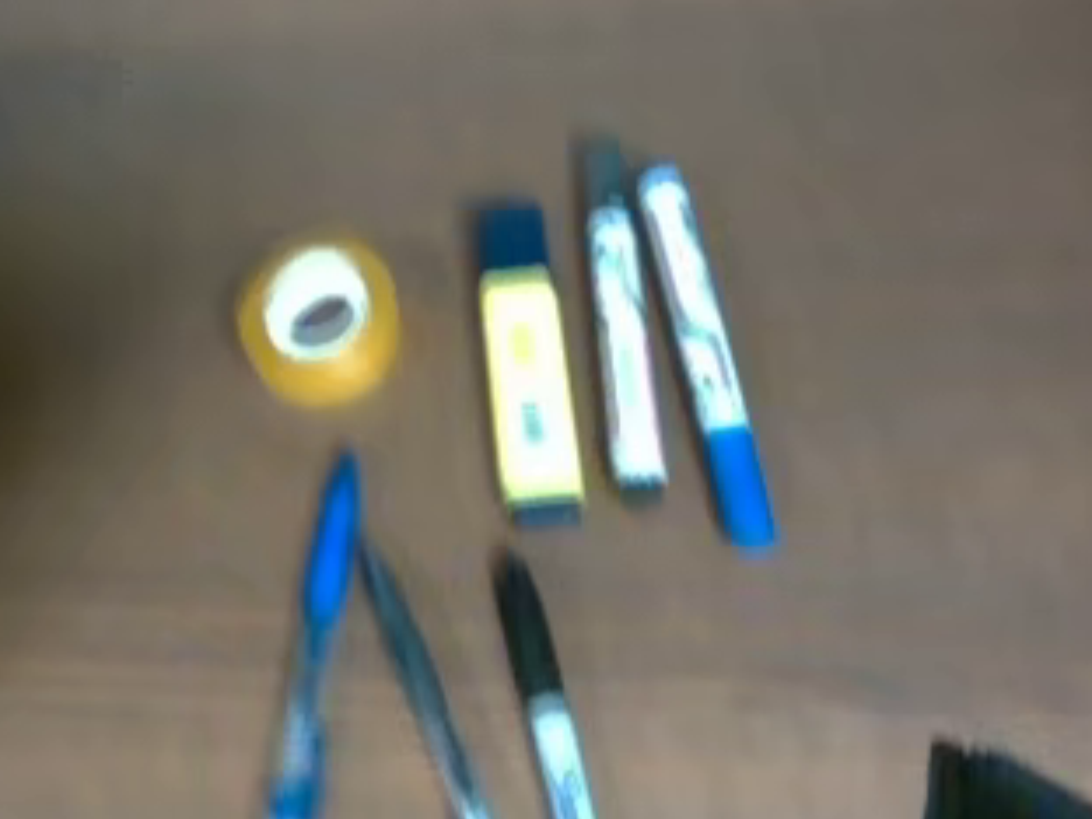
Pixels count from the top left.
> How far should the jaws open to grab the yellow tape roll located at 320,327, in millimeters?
Looks like 53 millimeters.
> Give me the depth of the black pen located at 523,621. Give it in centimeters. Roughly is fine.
It's about 36 centimeters away.
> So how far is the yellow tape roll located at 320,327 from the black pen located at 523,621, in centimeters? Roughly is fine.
About 12 centimeters, straight-line.
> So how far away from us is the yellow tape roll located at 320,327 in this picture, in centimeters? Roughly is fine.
Looks like 40 centimeters.
